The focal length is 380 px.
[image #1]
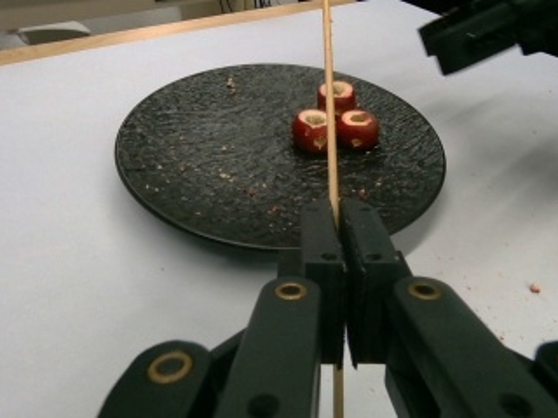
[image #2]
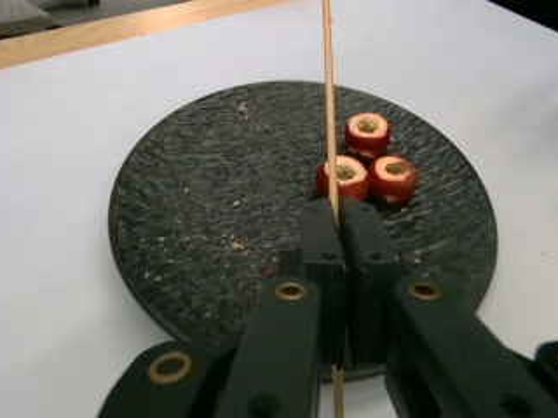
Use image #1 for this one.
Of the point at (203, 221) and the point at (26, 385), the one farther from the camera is the point at (203, 221).
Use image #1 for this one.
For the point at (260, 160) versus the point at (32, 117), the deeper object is the point at (32, 117).
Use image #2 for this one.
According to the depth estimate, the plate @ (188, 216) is 20.6 centimeters from the camera.
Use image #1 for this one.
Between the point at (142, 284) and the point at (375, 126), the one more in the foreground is the point at (142, 284).
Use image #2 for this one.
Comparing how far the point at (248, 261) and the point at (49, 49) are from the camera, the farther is the point at (49, 49).
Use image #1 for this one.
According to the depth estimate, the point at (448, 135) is 30.0 centimeters from the camera.
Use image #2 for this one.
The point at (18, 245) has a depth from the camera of 20.6 centimeters.
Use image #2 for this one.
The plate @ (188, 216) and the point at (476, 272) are 15.0 centimeters apart.
